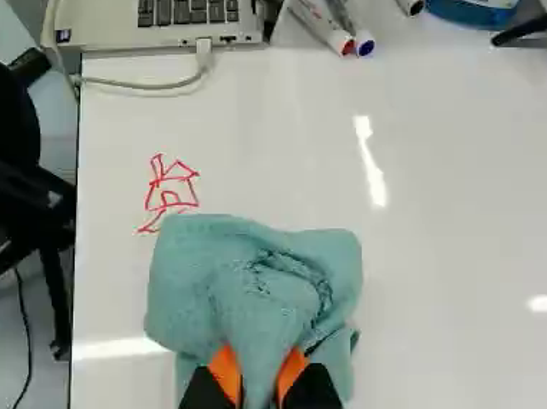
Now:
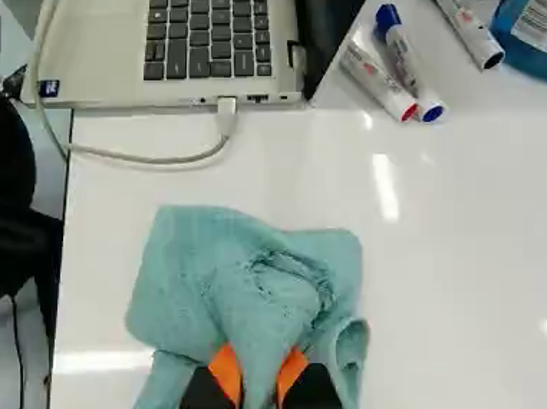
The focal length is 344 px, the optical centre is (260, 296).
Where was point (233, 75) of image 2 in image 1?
[208, 21]
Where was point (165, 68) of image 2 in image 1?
[154, 17]
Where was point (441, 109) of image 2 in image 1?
[372, 43]
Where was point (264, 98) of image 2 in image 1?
[233, 38]
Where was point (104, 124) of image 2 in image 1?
[106, 62]
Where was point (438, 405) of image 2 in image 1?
[363, 251]
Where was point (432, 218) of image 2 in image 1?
[364, 125]
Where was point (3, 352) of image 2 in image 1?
[10, 324]
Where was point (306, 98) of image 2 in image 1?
[266, 38]
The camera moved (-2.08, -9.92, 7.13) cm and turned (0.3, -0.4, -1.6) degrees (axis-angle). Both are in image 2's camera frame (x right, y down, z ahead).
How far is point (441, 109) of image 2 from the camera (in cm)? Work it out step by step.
In image 1: (372, 43)
Lens distortion: small
Without the rotation = (372, 43) rotated by (-0.3, 0.4, 1.6) degrees = (381, 48)
Parallax in y = 48 - 109 = -61 px
Pixels from centre = 48 - 296 = -248 px
Depth = (focal length * move down - pixels from centre * move ahead) / parallax = (344 * (-9.92) - (-248) * 7.13) / (-61) = (-3412.48 - (-1768.24)) / (-61) = -1644.24 / (-61) = 27.0 cm
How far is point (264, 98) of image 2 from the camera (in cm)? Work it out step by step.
In image 1: (233, 38)
Lens distortion: small
Without the rotation = (233, 38) rotated by (-0.3, 0.4, 1.6) degrees = (243, 40)
Parallax in y = 40 - 98 = -58 px
Pixels from centre = 40 - 296 = -256 px
Depth = (focal length * move down - pixels from centre * move ahead) / parallax = (344 * (-9.92) - (-256) * 7.13) / (-58) = (-3412.48 - (-1825.28)) / (-58) = -1587.2 / (-58) = 27.4 cm
